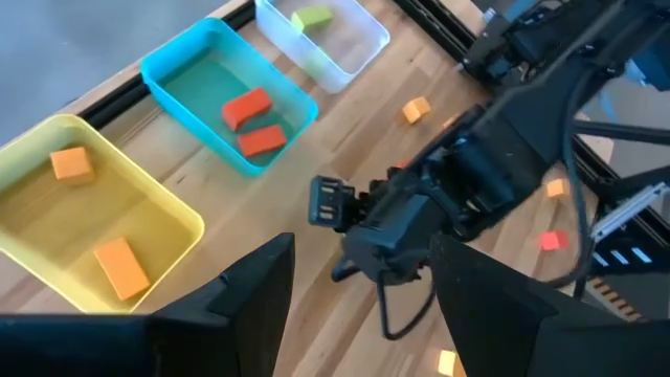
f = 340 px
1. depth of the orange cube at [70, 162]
35.1 cm
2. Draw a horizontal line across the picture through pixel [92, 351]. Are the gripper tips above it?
Yes
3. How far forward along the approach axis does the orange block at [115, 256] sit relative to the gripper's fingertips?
21.1 cm
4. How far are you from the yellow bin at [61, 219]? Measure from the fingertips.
39.4 cm
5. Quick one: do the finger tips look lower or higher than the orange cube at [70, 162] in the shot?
Lower
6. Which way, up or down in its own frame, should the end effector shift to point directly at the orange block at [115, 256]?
Down
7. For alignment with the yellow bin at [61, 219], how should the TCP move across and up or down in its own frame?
Left: 30.6 cm, down: 9.5 cm
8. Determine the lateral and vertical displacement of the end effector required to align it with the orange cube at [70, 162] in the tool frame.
Left: 29.0 cm, down: 3.6 cm
